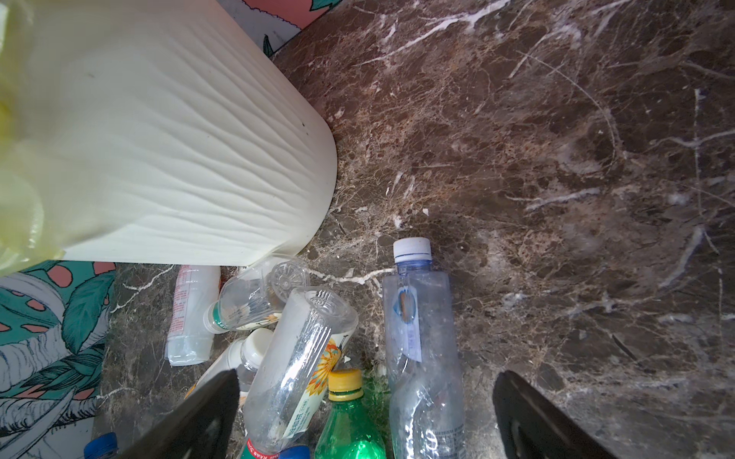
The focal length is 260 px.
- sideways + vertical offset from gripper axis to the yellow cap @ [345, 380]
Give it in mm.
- Left 17 millimetres; down 115 millimetres.
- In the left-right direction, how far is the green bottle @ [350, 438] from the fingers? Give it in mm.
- Left 12 millimetres.
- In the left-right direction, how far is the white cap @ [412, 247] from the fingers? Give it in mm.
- Right 38 millimetres.
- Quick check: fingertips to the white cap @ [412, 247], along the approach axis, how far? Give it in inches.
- 4.9 inches.
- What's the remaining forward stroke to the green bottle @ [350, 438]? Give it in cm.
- 5.5 centimetres.
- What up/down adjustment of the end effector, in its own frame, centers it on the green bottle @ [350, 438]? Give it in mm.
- Down 142 millimetres.
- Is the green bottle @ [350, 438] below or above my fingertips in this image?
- Below.
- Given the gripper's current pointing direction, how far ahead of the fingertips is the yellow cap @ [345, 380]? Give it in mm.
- 84 millimetres.
